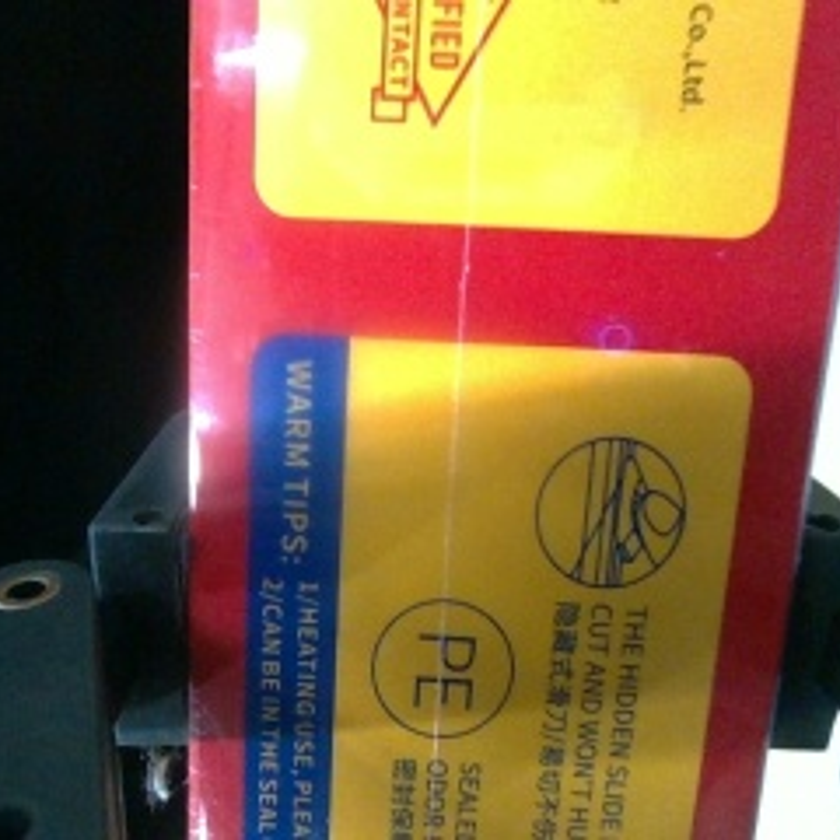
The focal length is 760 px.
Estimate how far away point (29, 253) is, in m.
0.780
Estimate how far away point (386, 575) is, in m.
0.070
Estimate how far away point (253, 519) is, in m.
0.070
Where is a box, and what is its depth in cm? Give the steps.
Position in the image: (523, 183)
Edge pixels: (194, 420), (813, 420)
Size in the image = 813 − 194 = 619 px
Real size ≈ 5.5 cm
Depth = focal length × real size ÷ size in the image = 760 × 5.5 ÷ 619 = 6.8 cm
